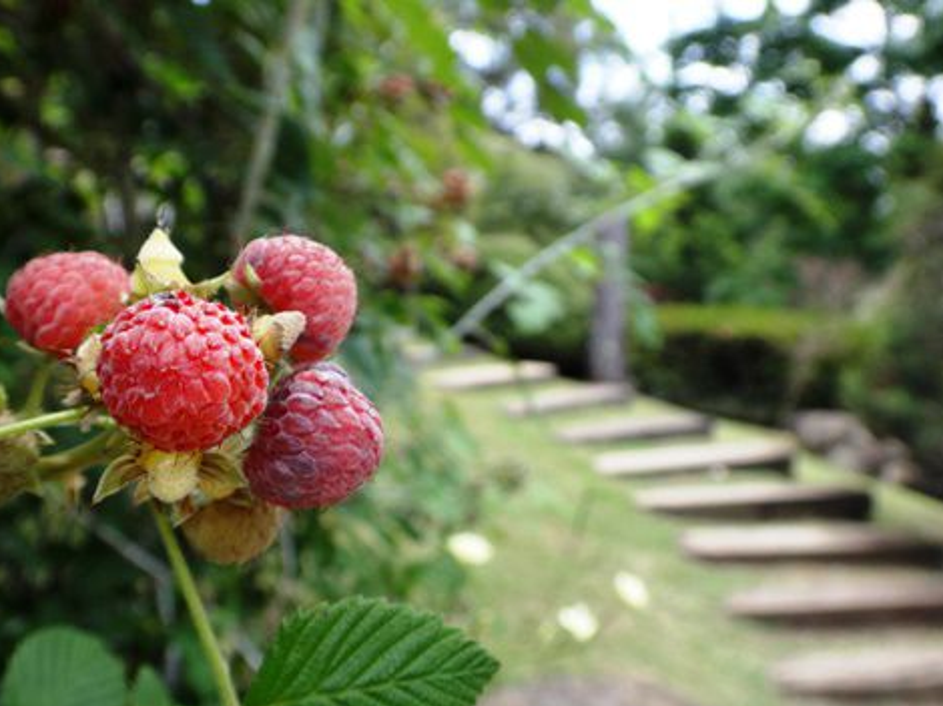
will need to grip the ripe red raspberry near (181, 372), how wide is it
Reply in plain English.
Probably around 17 millimeters.

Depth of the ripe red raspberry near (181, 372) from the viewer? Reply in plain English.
Roughly 138 millimeters from the viewpoint.

